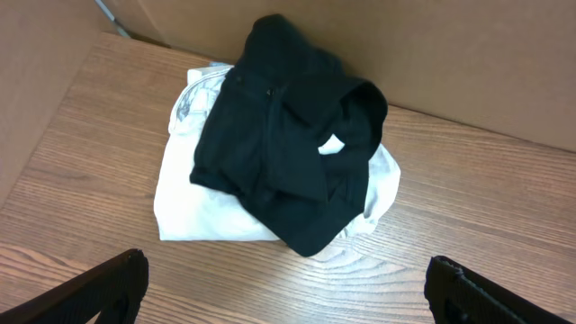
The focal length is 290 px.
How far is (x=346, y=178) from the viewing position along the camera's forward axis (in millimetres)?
356

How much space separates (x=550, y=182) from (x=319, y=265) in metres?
0.403

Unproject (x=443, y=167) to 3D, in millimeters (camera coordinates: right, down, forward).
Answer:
(251, 8, 475)

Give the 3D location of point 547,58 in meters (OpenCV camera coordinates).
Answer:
(0.276, -0.111, 0.310)

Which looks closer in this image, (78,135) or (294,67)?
(294,67)

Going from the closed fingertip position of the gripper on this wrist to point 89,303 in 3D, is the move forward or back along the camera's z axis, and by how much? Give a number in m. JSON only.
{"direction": "back", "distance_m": 0.027}

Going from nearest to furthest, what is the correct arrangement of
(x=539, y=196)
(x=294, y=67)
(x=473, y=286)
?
(x=473, y=286)
(x=294, y=67)
(x=539, y=196)

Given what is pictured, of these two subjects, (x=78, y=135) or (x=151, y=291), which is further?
(x=78, y=135)

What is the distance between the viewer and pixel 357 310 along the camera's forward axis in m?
0.410

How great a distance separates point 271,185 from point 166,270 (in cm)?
22.4

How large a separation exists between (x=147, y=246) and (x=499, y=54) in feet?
1.693

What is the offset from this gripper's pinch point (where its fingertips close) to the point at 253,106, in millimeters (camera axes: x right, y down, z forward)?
(-40, -98, 238)

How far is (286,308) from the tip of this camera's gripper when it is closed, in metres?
0.356

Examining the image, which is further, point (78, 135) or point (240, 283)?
point (78, 135)

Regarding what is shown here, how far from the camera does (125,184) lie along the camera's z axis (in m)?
0.453

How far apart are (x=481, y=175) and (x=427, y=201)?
10.5cm

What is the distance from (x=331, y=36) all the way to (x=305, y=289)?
0.349 metres

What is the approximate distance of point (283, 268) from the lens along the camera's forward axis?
0.423 m

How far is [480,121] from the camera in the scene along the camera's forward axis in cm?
47.1

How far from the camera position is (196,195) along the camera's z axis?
361 millimetres

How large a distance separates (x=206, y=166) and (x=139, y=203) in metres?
0.189

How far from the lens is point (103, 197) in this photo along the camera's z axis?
446 millimetres

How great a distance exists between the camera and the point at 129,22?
519 millimetres

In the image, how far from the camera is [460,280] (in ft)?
0.254

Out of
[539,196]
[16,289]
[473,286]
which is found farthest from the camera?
[539,196]

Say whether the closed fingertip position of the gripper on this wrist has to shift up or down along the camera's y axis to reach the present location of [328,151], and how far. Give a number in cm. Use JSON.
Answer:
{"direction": "up", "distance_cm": 4.7}

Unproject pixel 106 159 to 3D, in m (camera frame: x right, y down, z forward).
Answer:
(-0.292, -0.005, 0.464)
